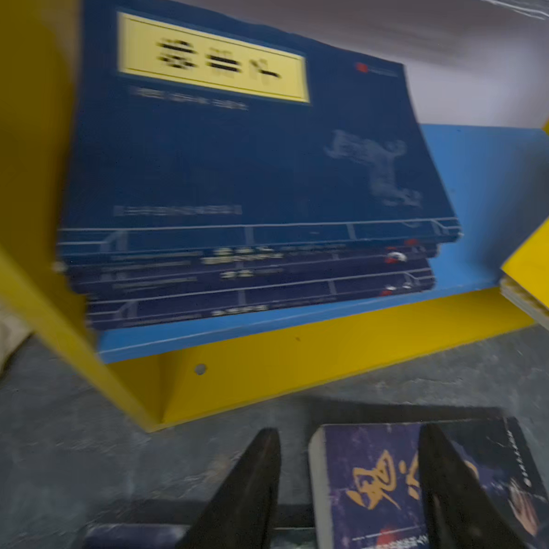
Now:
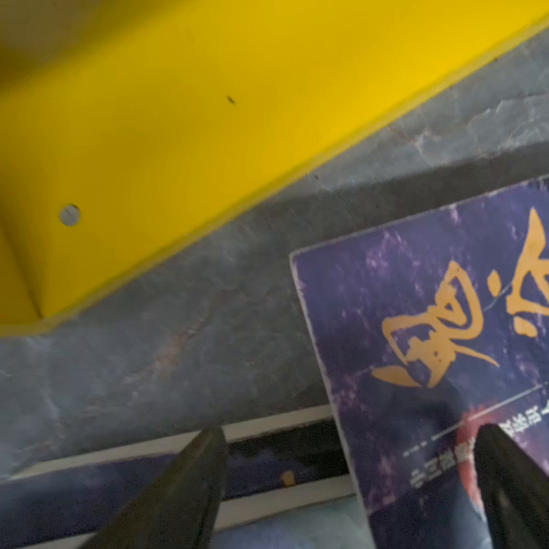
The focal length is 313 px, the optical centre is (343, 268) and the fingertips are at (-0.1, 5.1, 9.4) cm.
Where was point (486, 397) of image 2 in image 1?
[392, 524]
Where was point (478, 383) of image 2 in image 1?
[390, 515]
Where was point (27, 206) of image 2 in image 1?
[179, 358]
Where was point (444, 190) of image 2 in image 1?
[386, 414]
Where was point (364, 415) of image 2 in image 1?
[340, 511]
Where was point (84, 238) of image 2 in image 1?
[202, 384]
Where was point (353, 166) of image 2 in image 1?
[346, 388]
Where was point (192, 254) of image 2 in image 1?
[252, 409]
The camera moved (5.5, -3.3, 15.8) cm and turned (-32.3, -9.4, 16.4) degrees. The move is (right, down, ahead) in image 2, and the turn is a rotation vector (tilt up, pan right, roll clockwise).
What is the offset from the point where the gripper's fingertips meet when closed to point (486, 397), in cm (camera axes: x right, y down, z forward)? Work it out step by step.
Match in image 1: (392, 524)
Lens distortion: small, but non-square pixels can throw off triangulation
Depth by eye ≈ 10.6 cm
Right of the camera ≈ 4.8 cm
Down from the camera ≈ 4.1 cm
Offset = (right, down, depth) − fingertips = (4.8, 4.1, 10.6) − (-0.1, 5.1, 9.4) = (4.9, -1.0, 1.2) cm
Between the fingers? maybe
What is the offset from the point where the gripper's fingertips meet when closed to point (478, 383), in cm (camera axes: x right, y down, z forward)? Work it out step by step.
Match in image 1: (390, 515)
Lens distortion: small, but non-square pixels can throw off triangulation
Depth by eye ≈ 10.7 cm
Right of the camera ≈ 4.6 cm
Down from the camera ≈ 3.7 cm
Offset = (right, down, depth) − fingertips = (4.6, 3.7, 10.7) − (-0.1, 5.1, 9.4) = (4.7, -1.4, 1.3) cm
Between the fingers? no
